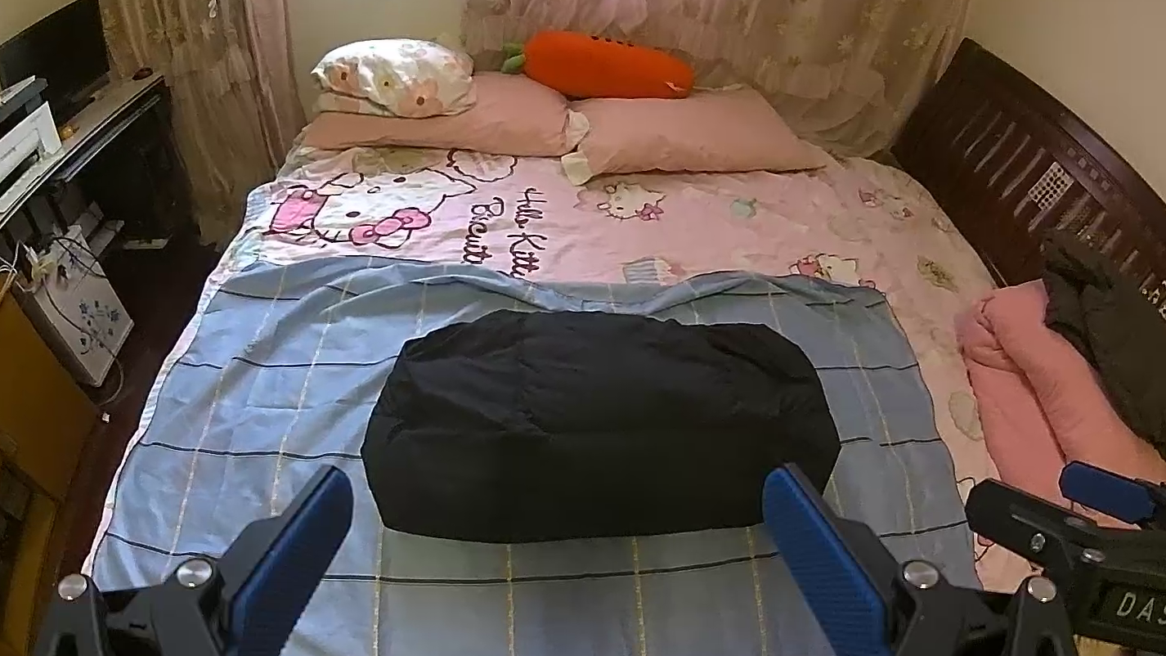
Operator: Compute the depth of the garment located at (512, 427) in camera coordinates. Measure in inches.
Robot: 20.9 inches
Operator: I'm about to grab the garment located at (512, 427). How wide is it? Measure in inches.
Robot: 11.0 inches
